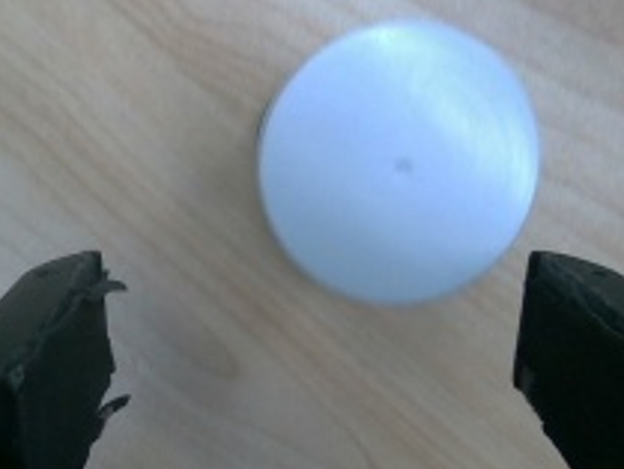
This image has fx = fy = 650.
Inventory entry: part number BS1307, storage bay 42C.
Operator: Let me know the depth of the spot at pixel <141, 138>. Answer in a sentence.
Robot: Relative to the camera, the spot at pixel <141, 138> sits at a depth of 139 mm.
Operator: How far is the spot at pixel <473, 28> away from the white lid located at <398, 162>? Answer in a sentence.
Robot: A straight line from the spot at pixel <473, 28> to the white lid located at <398, 162> would be 64 mm long.
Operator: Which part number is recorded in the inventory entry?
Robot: BS1307
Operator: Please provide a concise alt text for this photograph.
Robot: A round, pale, lid-like object rests on a wood-grain surface between two dark gripper fingers.
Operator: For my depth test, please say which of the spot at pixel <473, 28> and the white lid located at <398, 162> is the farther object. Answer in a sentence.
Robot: Between the spot at pixel <473, 28> and the white lid located at <398, 162>, the one lying at greater depth is the spot at pixel <473, 28>.
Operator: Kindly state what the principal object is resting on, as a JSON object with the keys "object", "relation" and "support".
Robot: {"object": "round pale lid-like object", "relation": "on", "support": "wood-grain surface"}
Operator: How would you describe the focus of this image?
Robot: The image is soft and somewhat blurred, with little fine detail visible.
